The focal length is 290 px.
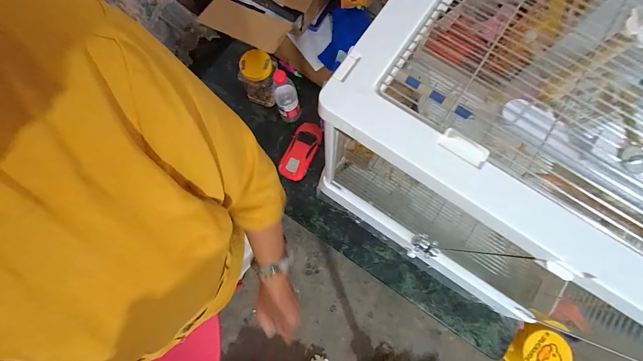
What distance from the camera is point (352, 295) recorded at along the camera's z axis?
48.25 inches

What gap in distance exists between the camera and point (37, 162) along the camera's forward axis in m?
0.167

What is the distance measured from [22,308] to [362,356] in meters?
1.215

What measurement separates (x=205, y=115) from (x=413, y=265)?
0.723 meters

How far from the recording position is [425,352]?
116.3cm

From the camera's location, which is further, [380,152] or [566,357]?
[566,357]

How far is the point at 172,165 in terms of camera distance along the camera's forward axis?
0.241 meters

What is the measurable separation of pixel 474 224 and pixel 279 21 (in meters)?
0.757

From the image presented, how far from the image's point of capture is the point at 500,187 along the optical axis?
29.0 centimetres

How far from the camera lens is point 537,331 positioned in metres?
1.016

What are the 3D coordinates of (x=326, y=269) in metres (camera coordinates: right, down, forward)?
(0.020, 0.387, 1.249)

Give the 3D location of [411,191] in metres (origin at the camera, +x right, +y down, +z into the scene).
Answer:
(0.261, 0.032, 0.830)

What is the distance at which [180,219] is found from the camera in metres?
0.256

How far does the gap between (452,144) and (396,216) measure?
560 millimetres

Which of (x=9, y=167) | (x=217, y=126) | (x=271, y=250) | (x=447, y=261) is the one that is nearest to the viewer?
(x=9, y=167)

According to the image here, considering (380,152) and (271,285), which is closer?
(380,152)

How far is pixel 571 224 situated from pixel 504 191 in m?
0.067

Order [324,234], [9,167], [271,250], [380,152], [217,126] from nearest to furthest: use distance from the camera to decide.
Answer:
[9,167]
[217,126]
[380,152]
[271,250]
[324,234]

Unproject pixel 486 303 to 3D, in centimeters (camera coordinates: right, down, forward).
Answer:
(44.4, 33.1, 77.0)

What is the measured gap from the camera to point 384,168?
819mm

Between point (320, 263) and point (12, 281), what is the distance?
1.136 meters

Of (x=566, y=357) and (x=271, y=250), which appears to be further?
(x=566, y=357)

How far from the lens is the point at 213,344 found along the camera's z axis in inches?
38.66
